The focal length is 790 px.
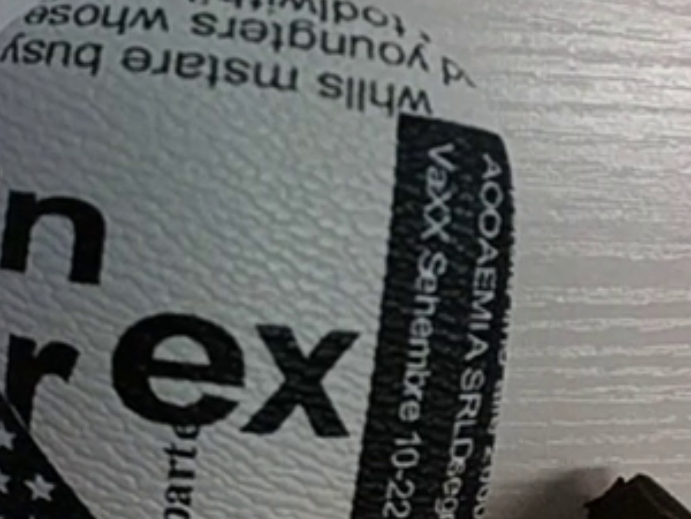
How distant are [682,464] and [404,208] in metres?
0.070

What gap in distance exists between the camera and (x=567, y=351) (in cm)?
10.6

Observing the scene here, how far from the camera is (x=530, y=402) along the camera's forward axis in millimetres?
107

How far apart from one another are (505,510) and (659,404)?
0.027 metres

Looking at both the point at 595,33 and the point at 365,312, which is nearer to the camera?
the point at 365,312

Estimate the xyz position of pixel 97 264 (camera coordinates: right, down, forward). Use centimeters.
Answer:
(-2.1, 0.1, 6.4)

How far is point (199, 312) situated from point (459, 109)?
3.1cm

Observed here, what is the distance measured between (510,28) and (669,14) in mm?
24

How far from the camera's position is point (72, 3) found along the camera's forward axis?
6.7cm

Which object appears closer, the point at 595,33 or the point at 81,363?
the point at 81,363

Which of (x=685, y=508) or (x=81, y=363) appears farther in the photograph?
(x=685, y=508)

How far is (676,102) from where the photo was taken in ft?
0.337

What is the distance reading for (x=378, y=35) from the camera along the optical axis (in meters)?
0.072

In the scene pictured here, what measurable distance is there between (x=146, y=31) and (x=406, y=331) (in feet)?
0.117

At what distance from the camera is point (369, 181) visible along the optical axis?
0.069 m

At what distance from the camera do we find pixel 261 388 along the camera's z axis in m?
0.067

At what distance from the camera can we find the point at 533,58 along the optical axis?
101 mm

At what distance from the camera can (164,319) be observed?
6.5 cm

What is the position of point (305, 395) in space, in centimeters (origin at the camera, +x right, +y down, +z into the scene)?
(-0.3, 1.2, 6.8)

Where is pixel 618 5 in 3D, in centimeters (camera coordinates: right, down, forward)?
(3.9, -3.4, 10.1)
